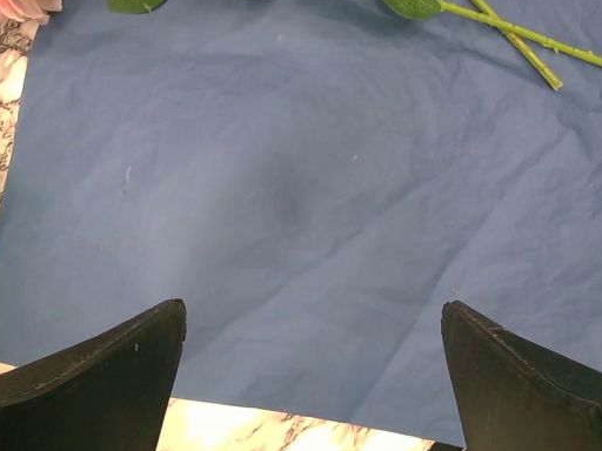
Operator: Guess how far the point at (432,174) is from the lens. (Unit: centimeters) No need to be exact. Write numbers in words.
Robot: thirty-one centimetres
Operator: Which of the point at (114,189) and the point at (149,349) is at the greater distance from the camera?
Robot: the point at (114,189)
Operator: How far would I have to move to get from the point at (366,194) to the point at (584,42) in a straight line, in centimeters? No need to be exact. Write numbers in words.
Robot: nineteen centimetres
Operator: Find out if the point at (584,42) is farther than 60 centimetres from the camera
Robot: no
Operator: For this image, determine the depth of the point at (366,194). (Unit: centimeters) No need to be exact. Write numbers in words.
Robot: thirty centimetres
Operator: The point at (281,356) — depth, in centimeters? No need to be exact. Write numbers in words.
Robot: thirty-one centimetres
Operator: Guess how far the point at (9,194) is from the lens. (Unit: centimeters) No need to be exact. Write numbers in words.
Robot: twenty-eight centimetres
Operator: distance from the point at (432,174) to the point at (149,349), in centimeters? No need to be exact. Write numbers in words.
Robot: twenty-three centimetres
